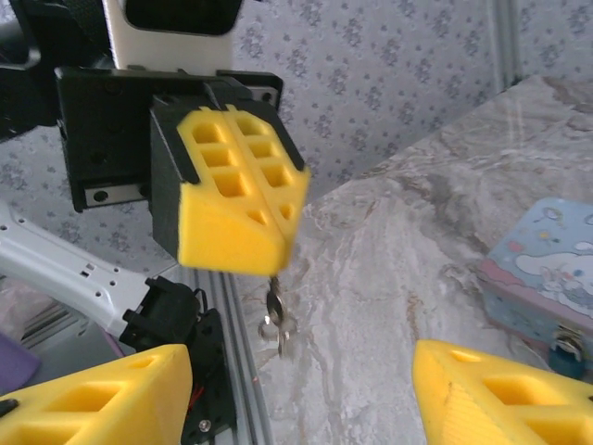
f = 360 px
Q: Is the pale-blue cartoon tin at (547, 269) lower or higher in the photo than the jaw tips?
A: Higher
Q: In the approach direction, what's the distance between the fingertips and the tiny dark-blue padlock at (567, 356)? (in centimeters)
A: ~15.5 cm
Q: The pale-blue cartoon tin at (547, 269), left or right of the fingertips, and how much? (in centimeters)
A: Right 22.0 cm
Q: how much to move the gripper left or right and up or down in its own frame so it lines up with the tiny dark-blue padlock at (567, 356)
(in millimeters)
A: Right 227 mm, down 163 mm
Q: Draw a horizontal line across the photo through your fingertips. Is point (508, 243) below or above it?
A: Above
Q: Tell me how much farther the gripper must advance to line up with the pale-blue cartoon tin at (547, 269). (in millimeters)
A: ~201 mm
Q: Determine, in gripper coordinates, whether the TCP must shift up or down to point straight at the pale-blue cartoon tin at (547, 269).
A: Down
